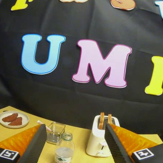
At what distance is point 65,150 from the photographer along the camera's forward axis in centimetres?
30.2

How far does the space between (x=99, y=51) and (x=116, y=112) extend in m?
0.466

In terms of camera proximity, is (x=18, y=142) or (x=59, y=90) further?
(x=59, y=90)

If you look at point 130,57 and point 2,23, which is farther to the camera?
point 2,23

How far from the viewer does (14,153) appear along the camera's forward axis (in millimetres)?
65

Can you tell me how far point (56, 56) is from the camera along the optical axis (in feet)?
2.490

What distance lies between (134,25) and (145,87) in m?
0.475

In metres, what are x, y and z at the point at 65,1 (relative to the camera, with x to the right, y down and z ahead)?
(-0.117, -0.709, 0.721)

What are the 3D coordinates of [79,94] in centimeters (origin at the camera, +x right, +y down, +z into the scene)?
(-1.3, 9.8, 76.3)

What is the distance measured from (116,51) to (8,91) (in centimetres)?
90.9

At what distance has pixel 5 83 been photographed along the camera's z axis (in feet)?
2.852

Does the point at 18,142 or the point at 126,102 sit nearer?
the point at 18,142

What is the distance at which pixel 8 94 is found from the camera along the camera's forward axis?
0.889m

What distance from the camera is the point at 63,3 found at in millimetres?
719

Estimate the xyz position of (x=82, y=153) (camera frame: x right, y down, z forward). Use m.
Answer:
(0.007, 0.355, 0.426)

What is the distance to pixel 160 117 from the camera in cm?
70.7

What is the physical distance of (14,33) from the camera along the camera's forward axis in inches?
31.26

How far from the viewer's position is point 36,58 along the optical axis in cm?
78.5

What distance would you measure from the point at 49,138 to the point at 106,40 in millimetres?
712

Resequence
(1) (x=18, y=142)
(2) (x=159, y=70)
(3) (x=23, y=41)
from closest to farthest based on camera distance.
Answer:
(1) (x=18, y=142), (2) (x=159, y=70), (3) (x=23, y=41)

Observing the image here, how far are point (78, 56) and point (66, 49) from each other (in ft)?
0.342

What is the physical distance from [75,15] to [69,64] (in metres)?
0.405

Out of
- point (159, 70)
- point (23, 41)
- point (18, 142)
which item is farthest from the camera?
point (23, 41)
